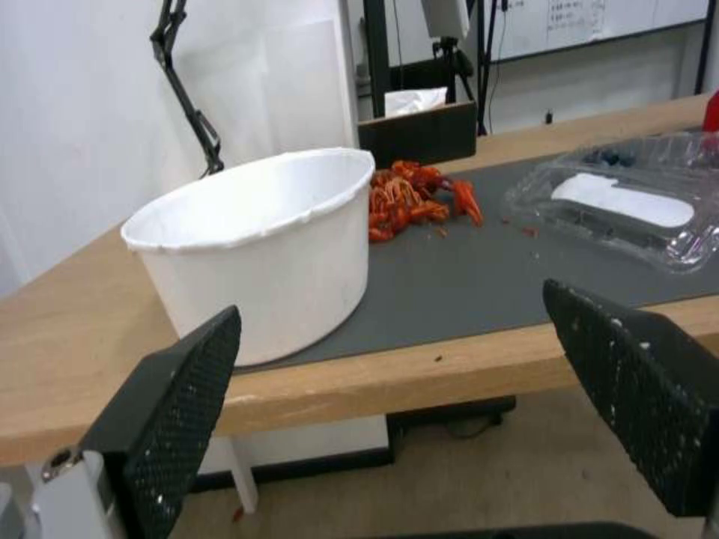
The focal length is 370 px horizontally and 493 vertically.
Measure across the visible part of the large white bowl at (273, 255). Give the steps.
Real span ≈ 17.3 cm
Opposite edges: (161, 298), (367, 220)
Span in the image = √((367 - 161)² + (298 - 220)²) = 220 px
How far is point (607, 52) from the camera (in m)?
2.769
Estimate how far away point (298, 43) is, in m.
0.762
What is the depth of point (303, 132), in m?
0.820
